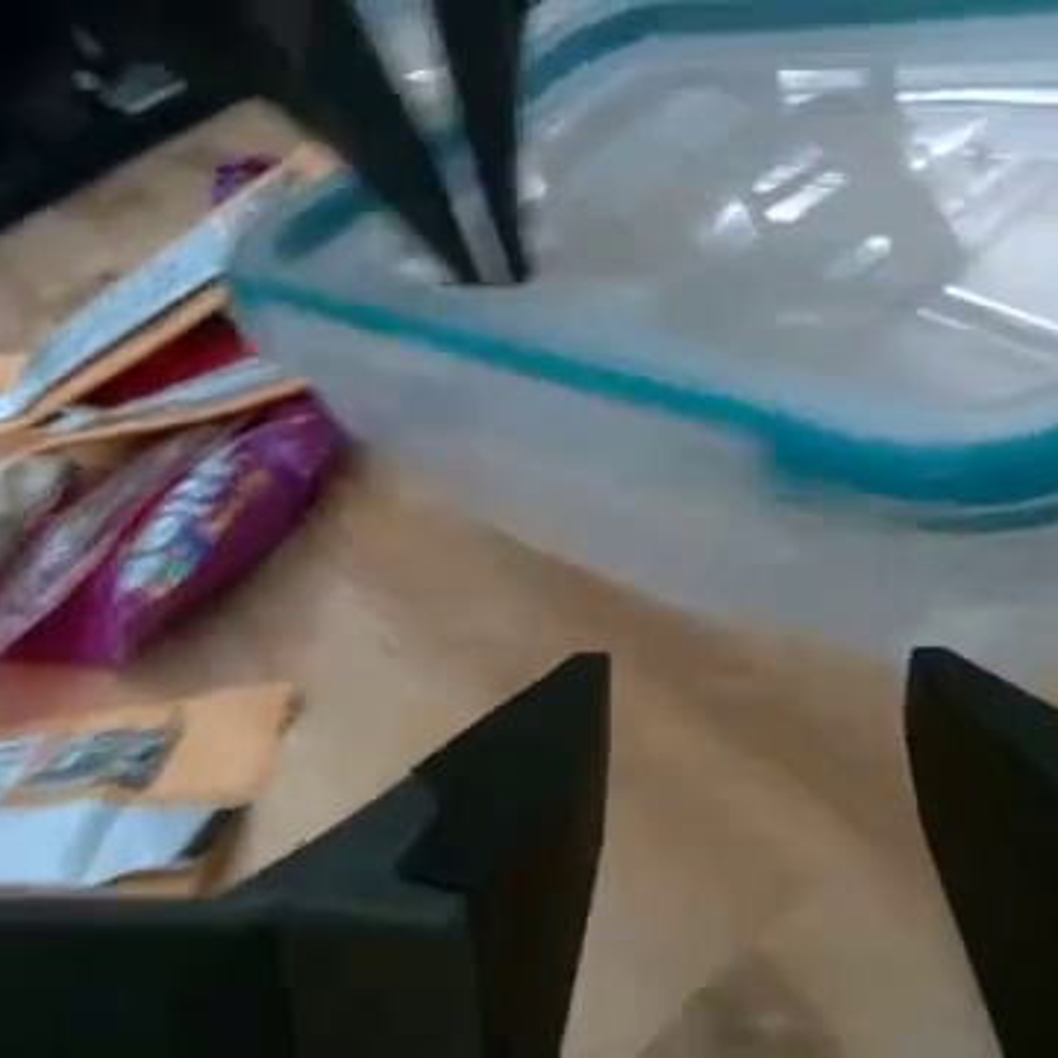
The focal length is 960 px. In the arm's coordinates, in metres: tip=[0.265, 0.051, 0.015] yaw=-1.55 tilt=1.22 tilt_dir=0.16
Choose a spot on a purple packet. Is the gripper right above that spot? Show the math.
Purple packet: at (227, 512)
Going straight down, the gripper lands at: (817, 814)
Offset right in the picture ≈ -0.120 m
Offset up in the picture ≈ 0.091 m
Picture right, in the arm's axes = (cos(yaw), sin(yaw)) = (cos(-1.55), sin(-1.55)) = (0.021, -1.000)
Picture up, in the arm's axes = (-sin(yaw), cos(yaw)) = (1.000, 0.021)
Move = offset right * picture right + offset up * picture up = -0.120 * (0.021, -1.000) + 0.091 * (1.000, 0.021) = (0.088, 0.122) m
Target = tip + move = (0.265, 0.051) + (0.088, 0.122) = (0.353, 0.173) m
Length of the move = sqrt(0.088^2 + 0.122^2) = 0.150 m
Lined up (within 0.02 m)? 0.150 >= 0.02, so no
